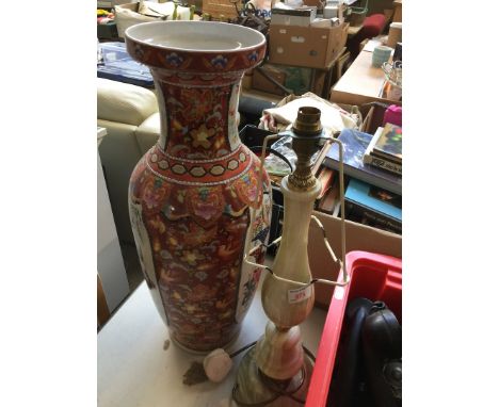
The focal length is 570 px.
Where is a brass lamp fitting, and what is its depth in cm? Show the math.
Location: (305, 146)
Endpoints: (301, 190), (309, 107)
Size in the image = √((309 − 301)² + (190 − 107)²) = 83 px
True size ≈ 13.3 cm
Distance = focal length × true size ÷ size in the image = 570 × 13.3 ÷ 83 = 91.3 cm
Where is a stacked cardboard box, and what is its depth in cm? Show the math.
Location: (305, 38)
Endpoints: (270, 34), (345, 42)
Size in the image = √((345 − 270)² + (42 − 34)²) = 75 px
True size ≈ 35.3 cm
Distance = focal length × true size ÷ size in the image = 570 × 35.3 ÷ 75 = 268.3 cm
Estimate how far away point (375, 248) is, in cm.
125.7
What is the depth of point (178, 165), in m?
1.020
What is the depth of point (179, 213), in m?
1.016
